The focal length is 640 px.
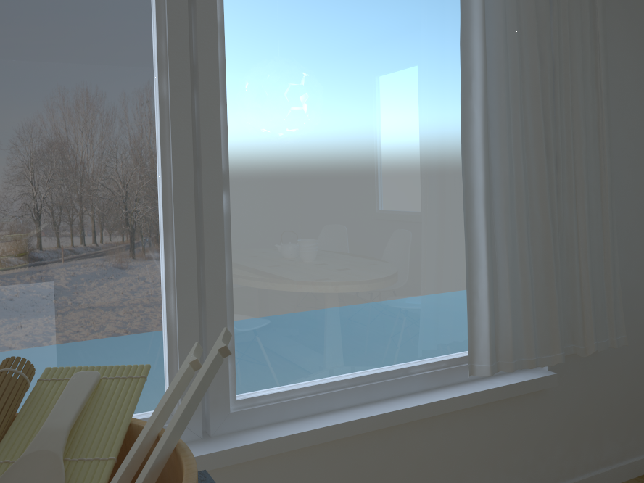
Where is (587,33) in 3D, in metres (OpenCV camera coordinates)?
(1.05, -0.82, 2.47)

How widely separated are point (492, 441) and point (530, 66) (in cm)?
140

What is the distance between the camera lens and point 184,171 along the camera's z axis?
74.9 inches

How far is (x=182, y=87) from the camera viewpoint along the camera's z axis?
1.88 metres

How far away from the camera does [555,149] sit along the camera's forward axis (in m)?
2.40

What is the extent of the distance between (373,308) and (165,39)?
113cm

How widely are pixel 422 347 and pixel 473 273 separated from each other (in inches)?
13.3

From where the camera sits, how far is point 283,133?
2076 millimetres

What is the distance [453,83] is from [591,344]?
3.70 feet

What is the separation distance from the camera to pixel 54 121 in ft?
5.78

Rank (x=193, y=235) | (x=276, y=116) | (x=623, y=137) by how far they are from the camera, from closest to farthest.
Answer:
(x=193, y=235), (x=276, y=116), (x=623, y=137)

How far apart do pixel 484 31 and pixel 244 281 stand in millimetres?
1202

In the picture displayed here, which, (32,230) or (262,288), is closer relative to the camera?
(32,230)

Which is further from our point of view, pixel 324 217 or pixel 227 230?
pixel 324 217

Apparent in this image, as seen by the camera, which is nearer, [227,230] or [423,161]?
[227,230]

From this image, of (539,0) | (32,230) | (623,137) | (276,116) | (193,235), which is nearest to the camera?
(32,230)

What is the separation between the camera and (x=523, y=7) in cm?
229

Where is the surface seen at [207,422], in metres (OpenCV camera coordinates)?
(-0.36, 0.56, 2.03)

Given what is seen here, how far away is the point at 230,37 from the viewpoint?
77.5 inches

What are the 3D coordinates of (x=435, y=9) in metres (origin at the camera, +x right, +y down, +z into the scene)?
(0.42, -0.86, 2.32)

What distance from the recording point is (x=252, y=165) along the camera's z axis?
80.1 inches

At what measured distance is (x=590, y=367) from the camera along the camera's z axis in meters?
2.68

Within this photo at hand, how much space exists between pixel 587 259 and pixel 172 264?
1561 mm
